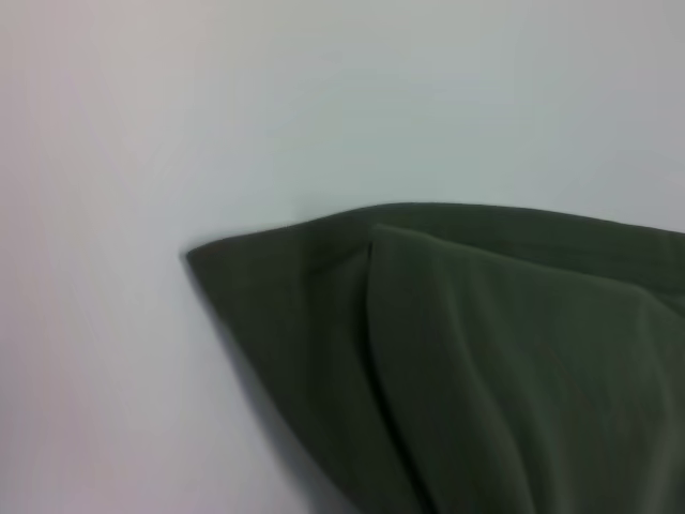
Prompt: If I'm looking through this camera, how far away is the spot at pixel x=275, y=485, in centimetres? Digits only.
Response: 21.7

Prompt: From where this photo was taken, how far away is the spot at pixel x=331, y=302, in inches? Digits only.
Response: 9.7

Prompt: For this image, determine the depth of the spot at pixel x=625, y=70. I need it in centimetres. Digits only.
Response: 38.5

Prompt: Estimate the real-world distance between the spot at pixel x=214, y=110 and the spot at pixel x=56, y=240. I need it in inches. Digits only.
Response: 3.1

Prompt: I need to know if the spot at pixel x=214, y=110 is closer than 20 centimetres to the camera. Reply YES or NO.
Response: NO

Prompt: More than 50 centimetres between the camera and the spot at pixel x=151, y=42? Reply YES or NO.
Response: NO

